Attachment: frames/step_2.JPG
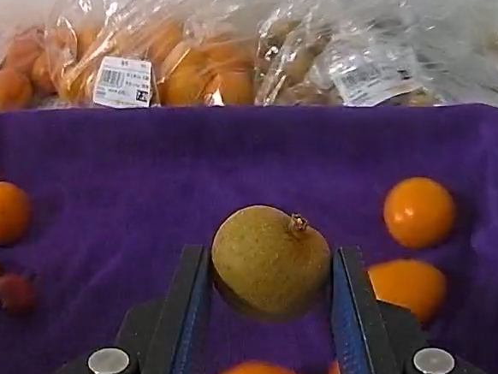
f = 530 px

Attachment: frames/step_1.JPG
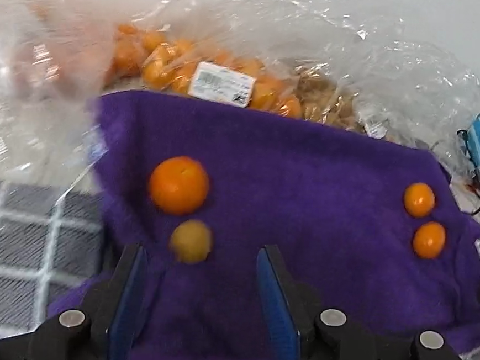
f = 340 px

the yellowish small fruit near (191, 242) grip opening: 2.7 centimeters
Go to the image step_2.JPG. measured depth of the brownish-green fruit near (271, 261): 10.8 centimeters
